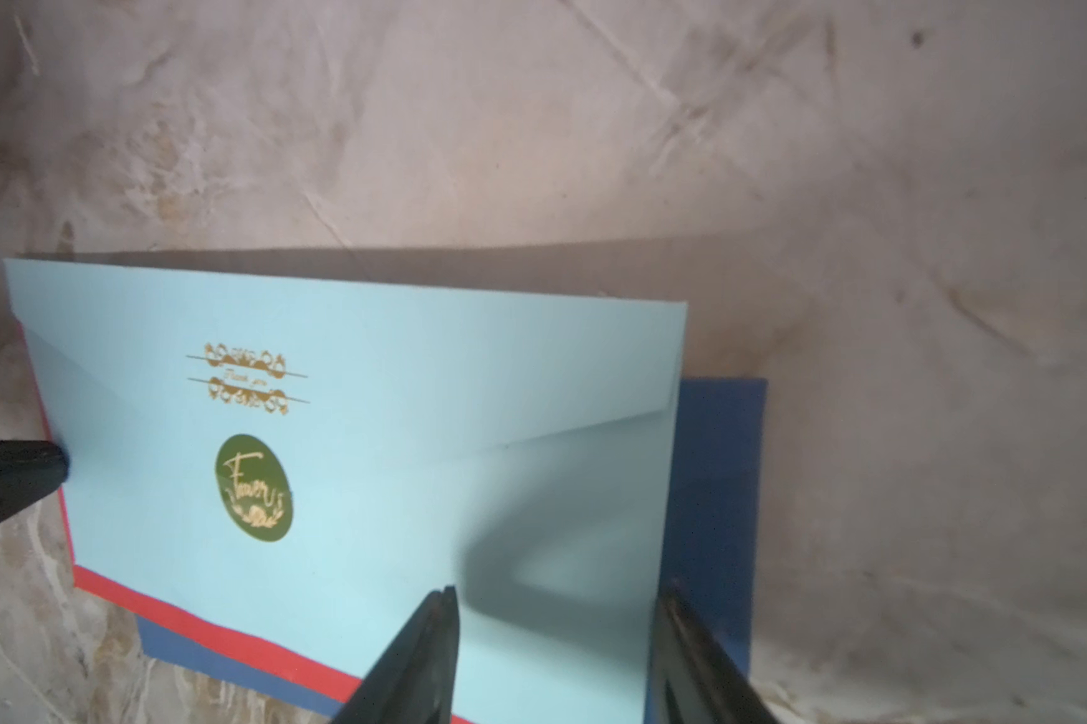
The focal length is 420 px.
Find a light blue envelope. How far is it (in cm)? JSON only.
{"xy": [459, 424], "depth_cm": 9.6}
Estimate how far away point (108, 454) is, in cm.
14.3
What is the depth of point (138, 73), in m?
0.11
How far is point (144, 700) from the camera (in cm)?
17.3
